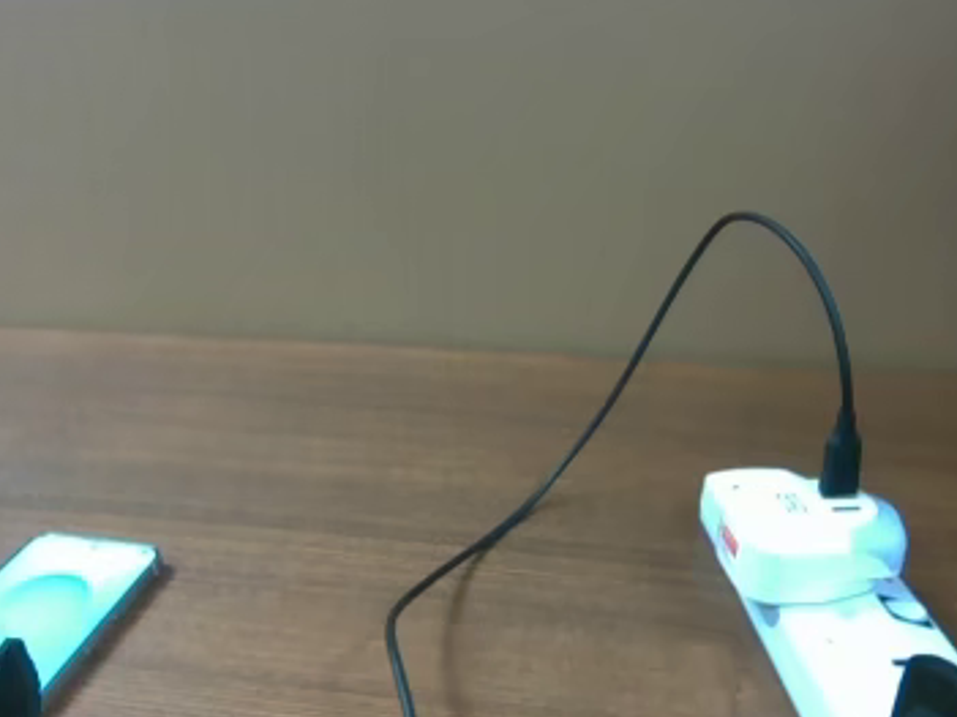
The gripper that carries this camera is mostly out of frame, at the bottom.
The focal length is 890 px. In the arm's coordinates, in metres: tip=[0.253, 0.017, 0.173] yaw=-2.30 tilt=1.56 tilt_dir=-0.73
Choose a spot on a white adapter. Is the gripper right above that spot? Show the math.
White adapter: at (800, 532)
Going straight down, the gripper lands: below the image
Offset right in the image ~ 0.130 m
Offset up in the image ~ 0.217 m
Image right, in the arm's axes = (cos(yaw), sin(yaw)) = (cos(-2.30), sin(-2.30)) = (-0.666, -0.746)
Image up, in the arm's axes = (-sin(yaw), cos(yaw)) = (0.746, -0.666)
Move = offset right * image right + offset up * image up = 0.130 * (-0.666, -0.746) + 0.217 * (0.746, -0.666) = (0.075, -0.242) m
New position = tip + move = (0.253, 0.017) + (0.075, -0.242) = (0.328, -0.225) m
Distance to move = sqrt(0.075**2 + (-0.242)**2) = 0.253 m
Lined up (within 0.02 m)? 0.253 >= 0.02, so no
